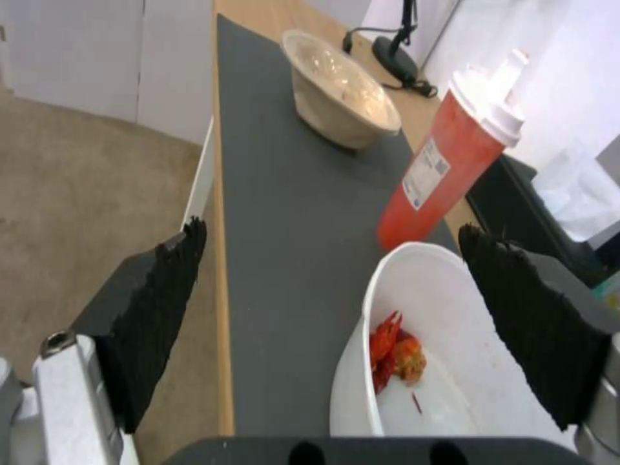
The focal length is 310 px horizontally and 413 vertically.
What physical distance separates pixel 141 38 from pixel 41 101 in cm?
44.0

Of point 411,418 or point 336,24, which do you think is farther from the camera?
point 336,24

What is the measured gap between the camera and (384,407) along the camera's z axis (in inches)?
11.79

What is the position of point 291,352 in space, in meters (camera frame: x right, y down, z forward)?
(-0.018, 0.084, 0.289)

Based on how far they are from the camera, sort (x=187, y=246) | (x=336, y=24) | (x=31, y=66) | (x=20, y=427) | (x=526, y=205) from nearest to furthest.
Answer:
(x=20, y=427) < (x=187, y=246) < (x=526, y=205) < (x=336, y=24) < (x=31, y=66)

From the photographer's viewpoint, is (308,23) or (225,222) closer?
(225,222)

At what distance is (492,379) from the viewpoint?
1.046ft

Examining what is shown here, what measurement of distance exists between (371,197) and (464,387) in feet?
0.772

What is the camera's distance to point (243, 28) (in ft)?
1.902

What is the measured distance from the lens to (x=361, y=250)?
40.8 centimetres

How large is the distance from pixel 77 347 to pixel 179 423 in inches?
36.75

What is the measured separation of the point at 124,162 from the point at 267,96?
967mm

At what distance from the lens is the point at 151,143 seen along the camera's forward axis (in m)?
1.309

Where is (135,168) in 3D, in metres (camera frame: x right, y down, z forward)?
(-0.681, -0.186, 1.215)

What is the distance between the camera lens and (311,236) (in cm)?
38.1

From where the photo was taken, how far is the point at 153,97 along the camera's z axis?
4.241 ft

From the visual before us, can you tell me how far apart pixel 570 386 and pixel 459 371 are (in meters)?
0.285

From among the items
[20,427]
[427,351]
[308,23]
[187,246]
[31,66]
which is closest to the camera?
[20,427]

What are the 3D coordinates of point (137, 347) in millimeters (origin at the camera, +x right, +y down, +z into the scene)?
(-43, 22, 78)

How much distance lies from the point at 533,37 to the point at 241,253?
802mm

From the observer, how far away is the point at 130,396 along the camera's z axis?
0.244ft

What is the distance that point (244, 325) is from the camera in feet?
0.924

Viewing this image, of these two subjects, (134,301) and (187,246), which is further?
(187,246)
